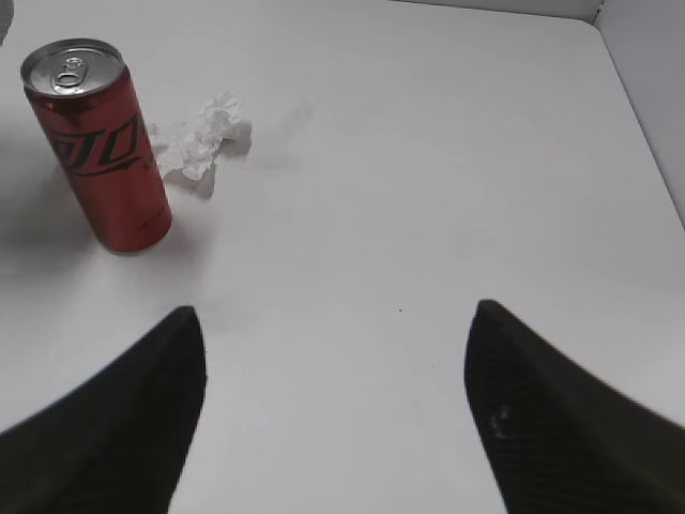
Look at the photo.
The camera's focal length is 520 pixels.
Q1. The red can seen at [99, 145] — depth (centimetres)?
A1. 30.3

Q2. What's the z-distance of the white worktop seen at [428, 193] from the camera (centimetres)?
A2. 44.1

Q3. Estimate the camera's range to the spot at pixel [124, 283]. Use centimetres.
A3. 36.4

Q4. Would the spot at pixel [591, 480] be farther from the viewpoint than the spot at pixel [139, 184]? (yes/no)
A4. no

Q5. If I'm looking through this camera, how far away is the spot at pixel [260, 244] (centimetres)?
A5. 39.4

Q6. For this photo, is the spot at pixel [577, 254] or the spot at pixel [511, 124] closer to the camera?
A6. spot at pixel [577, 254]

